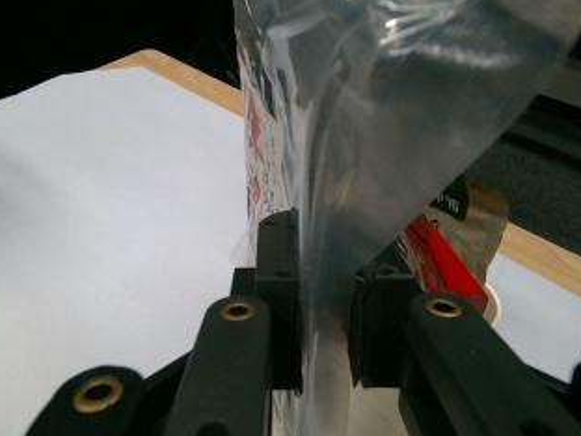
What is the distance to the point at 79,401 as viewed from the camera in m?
0.054

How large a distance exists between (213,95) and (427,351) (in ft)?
2.093

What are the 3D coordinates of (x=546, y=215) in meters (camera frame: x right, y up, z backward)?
(0.918, 0.010, -1.466)

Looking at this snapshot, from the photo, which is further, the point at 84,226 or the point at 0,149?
the point at 0,149

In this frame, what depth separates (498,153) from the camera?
1.699 meters

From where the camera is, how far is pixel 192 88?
66.8 cm

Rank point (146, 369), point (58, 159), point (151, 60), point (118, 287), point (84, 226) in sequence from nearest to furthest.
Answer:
point (146, 369) < point (118, 287) < point (84, 226) < point (58, 159) < point (151, 60)

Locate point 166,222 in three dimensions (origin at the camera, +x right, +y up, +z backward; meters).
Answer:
(-0.137, -0.005, -0.445)

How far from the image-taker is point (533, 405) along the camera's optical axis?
51 millimetres

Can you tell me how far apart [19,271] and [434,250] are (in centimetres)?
40.1

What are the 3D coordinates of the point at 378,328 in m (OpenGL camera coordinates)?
(0.017, -0.022, -0.080)

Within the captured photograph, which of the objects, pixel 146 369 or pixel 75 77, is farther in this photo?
pixel 75 77

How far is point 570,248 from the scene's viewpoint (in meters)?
1.365

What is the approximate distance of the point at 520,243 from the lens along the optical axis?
18.64 inches

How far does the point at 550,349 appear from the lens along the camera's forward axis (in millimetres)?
369

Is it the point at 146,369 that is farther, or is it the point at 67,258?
the point at 67,258

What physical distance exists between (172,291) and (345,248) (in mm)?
333

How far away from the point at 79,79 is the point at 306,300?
27.57 inches

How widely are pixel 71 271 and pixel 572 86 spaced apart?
1.717 m

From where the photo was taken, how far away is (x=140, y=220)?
444 millimetres

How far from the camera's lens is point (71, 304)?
37.0 centimetres

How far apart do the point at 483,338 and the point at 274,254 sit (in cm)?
4.4

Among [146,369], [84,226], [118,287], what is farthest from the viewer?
[84,226]
